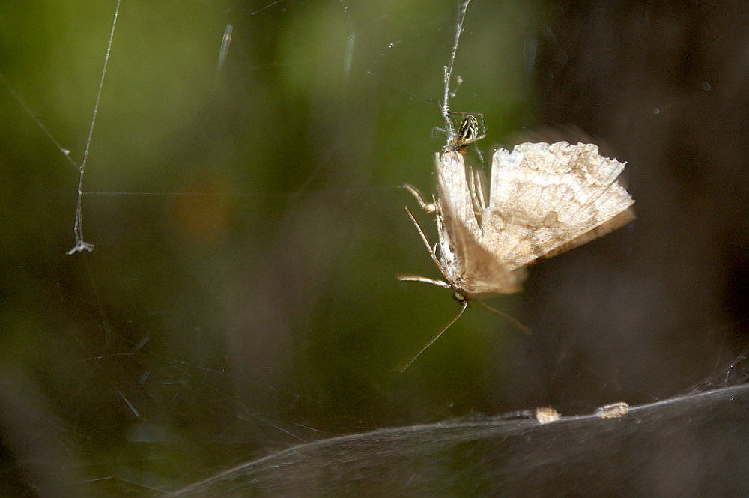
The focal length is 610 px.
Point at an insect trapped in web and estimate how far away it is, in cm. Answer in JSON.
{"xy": [517, 216], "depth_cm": 5.2}
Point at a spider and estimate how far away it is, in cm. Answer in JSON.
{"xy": [467, 133], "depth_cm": 5.5}
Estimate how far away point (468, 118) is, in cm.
5.6
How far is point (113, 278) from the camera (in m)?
0.06
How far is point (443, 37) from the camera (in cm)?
5.7
